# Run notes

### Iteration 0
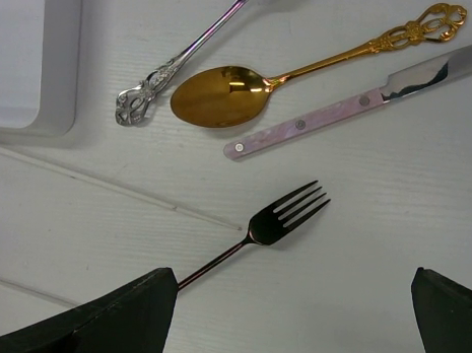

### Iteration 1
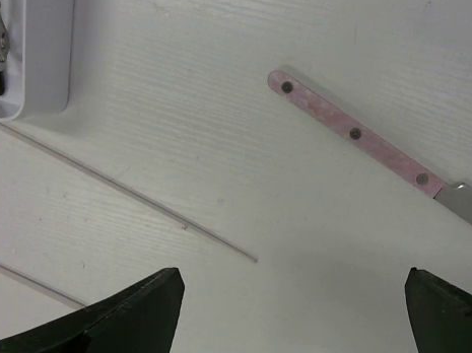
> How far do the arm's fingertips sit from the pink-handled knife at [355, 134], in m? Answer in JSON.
{"result_m": 0.112}
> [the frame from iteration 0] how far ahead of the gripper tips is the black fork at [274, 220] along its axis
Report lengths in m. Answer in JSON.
{"result_m": 0.096}
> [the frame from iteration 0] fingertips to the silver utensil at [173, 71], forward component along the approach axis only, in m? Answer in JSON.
{"result_m": 0.190}
